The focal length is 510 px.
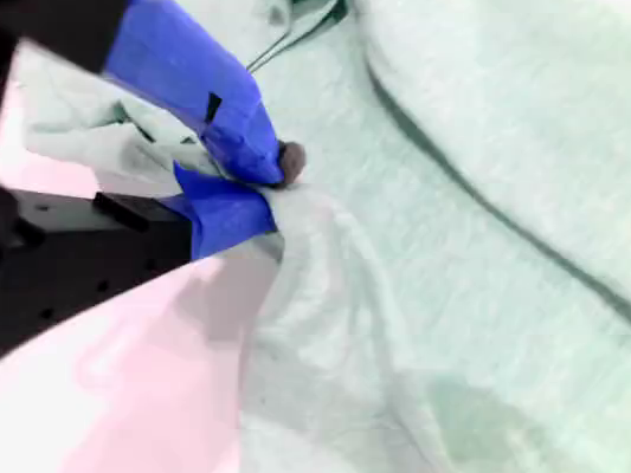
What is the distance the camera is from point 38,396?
8.48 inches

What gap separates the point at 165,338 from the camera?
7.66 inches

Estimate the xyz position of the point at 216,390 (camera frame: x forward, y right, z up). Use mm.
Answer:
(181, -34, -58)

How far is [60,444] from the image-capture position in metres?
0.21

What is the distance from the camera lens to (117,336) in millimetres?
204

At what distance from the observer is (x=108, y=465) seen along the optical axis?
196 mm

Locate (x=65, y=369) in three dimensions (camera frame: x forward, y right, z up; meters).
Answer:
(0.212, -0.098, -0.057)

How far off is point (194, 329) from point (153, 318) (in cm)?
2.0

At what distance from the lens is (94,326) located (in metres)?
0.21

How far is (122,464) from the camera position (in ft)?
0.63

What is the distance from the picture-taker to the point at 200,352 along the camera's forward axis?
187mm

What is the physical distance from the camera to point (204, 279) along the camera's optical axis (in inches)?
7.63

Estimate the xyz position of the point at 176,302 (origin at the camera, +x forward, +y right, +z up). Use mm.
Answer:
(196, -52, -27)
